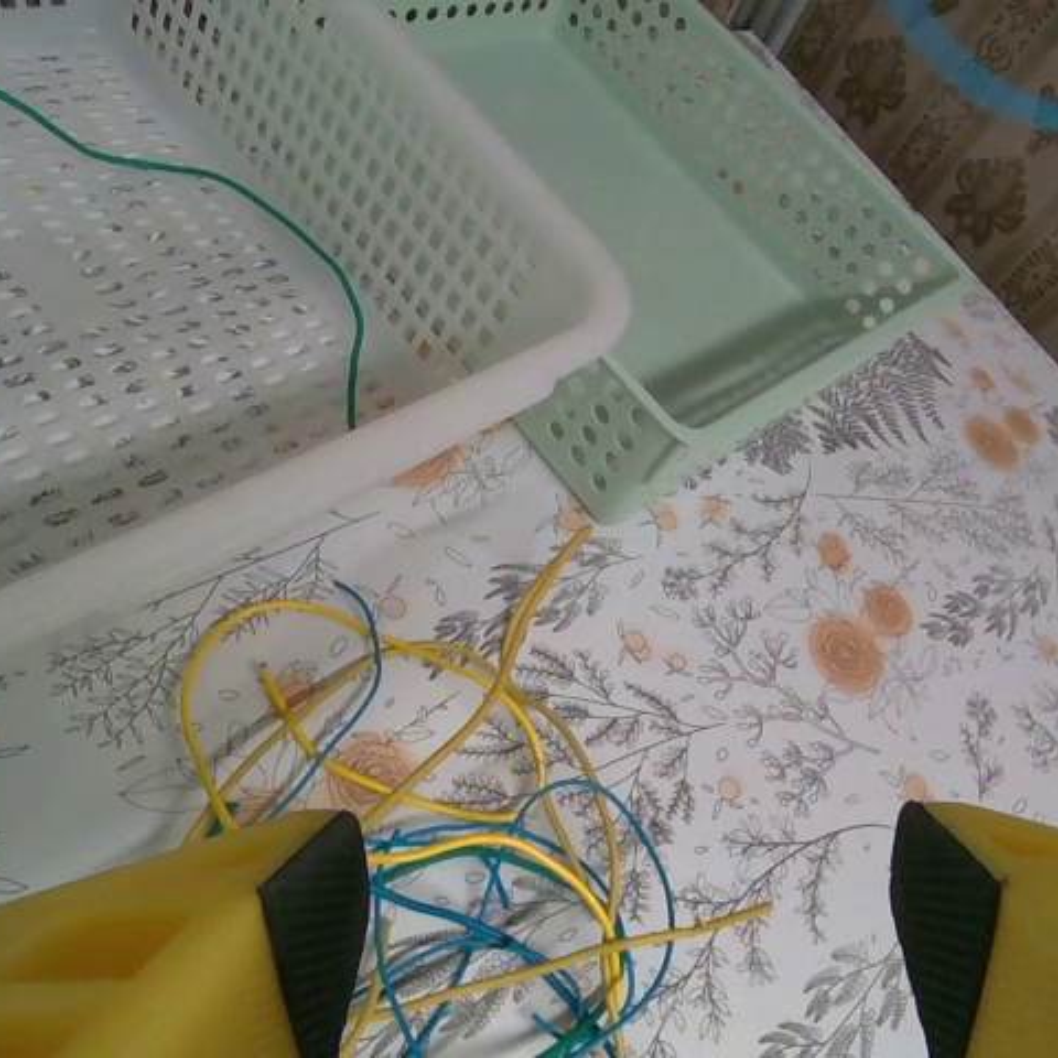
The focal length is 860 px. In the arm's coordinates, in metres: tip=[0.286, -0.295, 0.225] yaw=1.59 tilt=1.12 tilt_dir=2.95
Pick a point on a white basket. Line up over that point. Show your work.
White basket: at (124, 369)
Going straight down, the gripper lands at: (354, 1030)
Error right in the image ≈ -0.125 m
Error up in the image ≈ 0.215 m
Image right, in the arm's axes = (cos(yaw), sin(yaw)) = (cos(1.59), sin(1.59)) = (-0.019, 1.000)
Image up, in the arm's axes = (-sin(yaw), cos(yaw)) = (-1.000, -0.019)
Move = error right × image right + error up × image up = -0.125 × (-0.019, 1.000) + 0.215 × (-1.000, -0.019) = (-0.213, -0.129) m
Goal = tip + move = (0.286, -0.295) + (-0.213, -0.129) = (0.073, -0.424) m
Length of the move = √((-0.213)² + (-0.129)²) = 0.249 m
Lined up before the move (within 0.02 m)? 0.249 ≥ 0.02, so no
